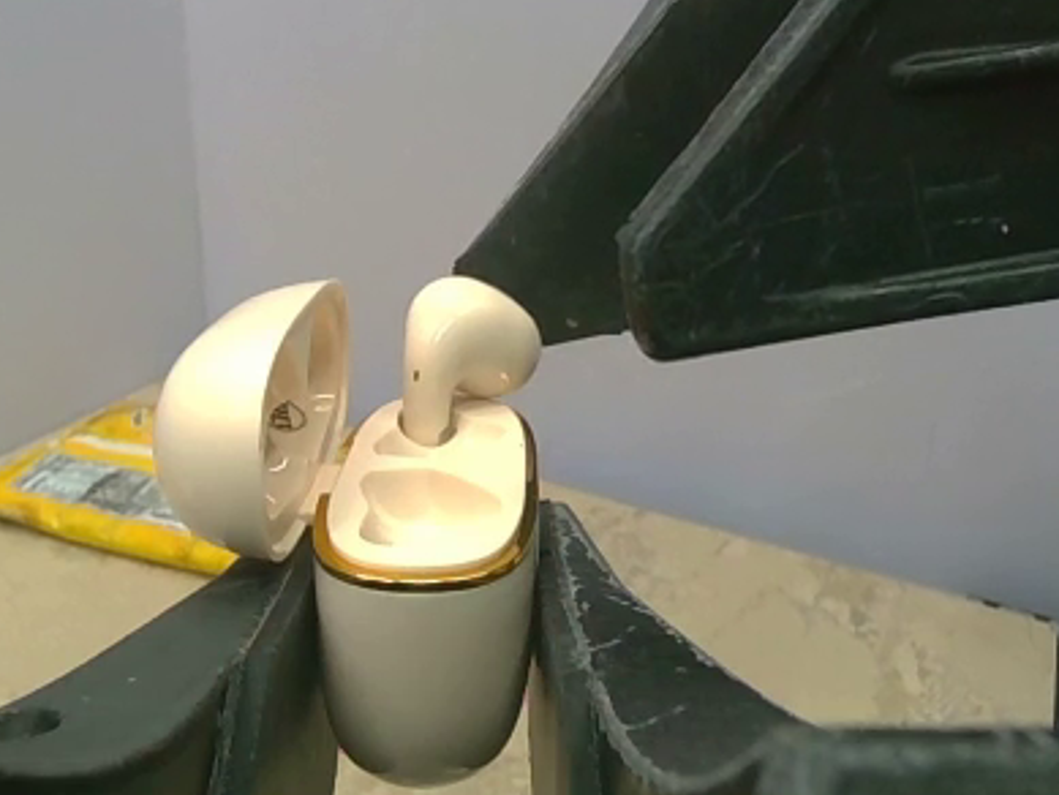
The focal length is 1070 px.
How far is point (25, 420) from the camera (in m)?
0.793
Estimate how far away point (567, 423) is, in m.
0.801
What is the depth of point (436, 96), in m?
0.768
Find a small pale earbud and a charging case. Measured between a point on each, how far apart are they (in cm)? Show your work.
Small pale earbud: at (469, 336), depth ≈ 13.3 cm
Charging case: at (428, 529), depth ≈ 10.9 cm
Offset across the image ≈ 2.1 cm
Depth offset = 13.3 − 10.9 = 2.4 cm
Total distance = √(offset across the image² + depth offset²) = √(2.1² + 2.4²) = 3.2 cm
